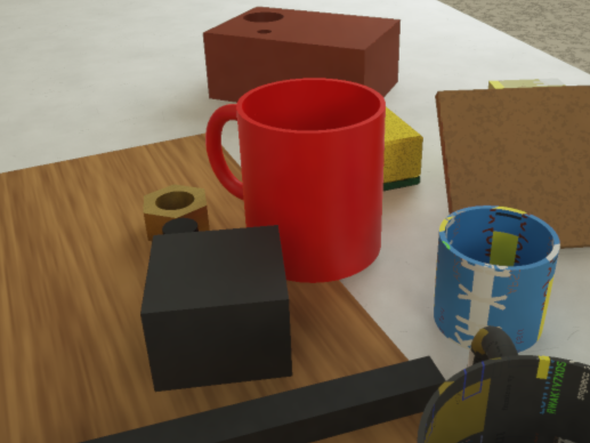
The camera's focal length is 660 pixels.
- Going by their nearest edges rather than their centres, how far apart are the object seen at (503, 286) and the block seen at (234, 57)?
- About 246 mm
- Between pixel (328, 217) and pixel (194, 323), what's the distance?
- About 99 mm
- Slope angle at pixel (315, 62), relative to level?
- About 90 deg
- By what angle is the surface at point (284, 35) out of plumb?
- About 89 deg
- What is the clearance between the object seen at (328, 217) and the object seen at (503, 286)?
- About 46 mm
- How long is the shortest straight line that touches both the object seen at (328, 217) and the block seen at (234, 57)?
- About 162 mm
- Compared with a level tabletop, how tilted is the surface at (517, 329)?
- About 89 deg
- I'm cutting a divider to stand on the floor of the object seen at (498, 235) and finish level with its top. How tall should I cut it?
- About 48 mm
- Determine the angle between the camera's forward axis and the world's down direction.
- About 59 deg
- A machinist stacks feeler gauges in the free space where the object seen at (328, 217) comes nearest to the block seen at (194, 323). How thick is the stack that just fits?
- About 13 mm
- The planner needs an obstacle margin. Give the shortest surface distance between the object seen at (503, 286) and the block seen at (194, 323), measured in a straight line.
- About 78 mm
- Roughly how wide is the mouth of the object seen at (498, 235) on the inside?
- About 53 mm
